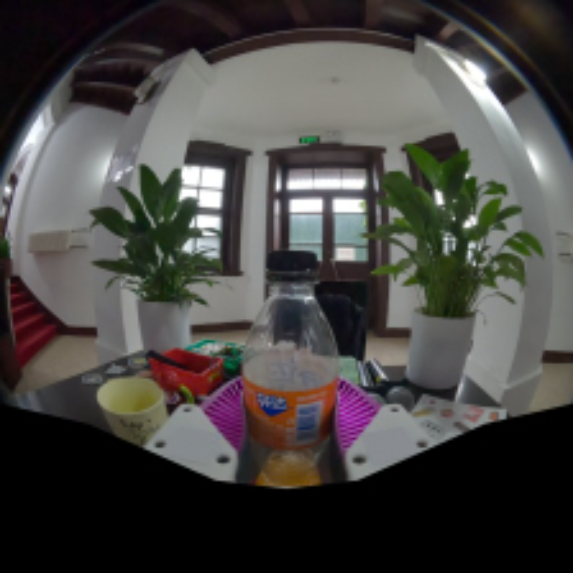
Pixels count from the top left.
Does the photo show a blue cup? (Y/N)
N
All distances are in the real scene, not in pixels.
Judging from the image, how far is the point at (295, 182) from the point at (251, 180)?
0.76 m
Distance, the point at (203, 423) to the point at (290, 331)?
0.06 m
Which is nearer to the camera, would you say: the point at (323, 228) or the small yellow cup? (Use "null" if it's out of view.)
the small yellow cup
